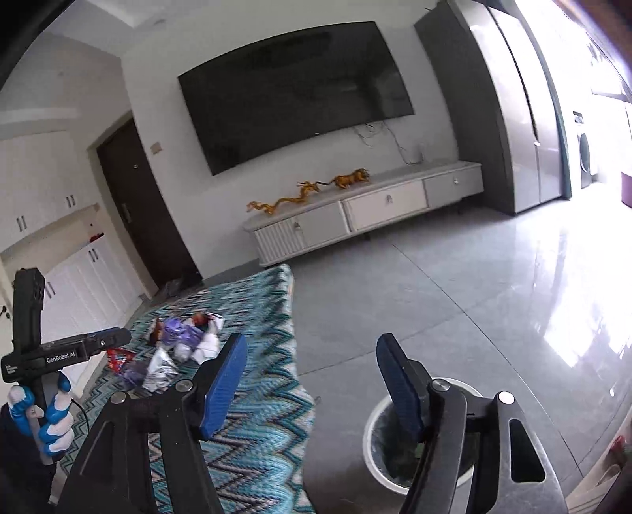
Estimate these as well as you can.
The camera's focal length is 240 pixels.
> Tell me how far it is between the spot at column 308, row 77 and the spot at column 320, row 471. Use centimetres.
About 206.9cm apart.
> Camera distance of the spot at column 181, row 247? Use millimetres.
Estimated at 2356mm.
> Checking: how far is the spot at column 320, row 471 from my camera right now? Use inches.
Around 20.9in.
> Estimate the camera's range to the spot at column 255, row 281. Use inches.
That's 22.7in.
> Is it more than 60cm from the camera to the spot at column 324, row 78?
Yes
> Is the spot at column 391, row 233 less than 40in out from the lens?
No
